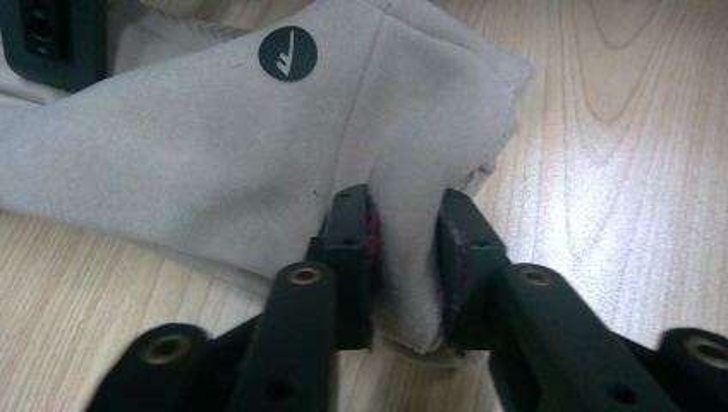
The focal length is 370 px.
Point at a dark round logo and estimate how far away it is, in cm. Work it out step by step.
Pixel: (287, 52)
Edge pixels: (260, 54), (316, 54)
Size in the image = 316 - 260 = 56 px
Actual size: about 1.4 cm
Depth = focal length * actual size / size in the image = 370 * 1.4 / 56 = 9.2 cm
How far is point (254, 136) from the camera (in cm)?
9.4
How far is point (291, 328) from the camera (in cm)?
5.6
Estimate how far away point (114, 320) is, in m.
0.12
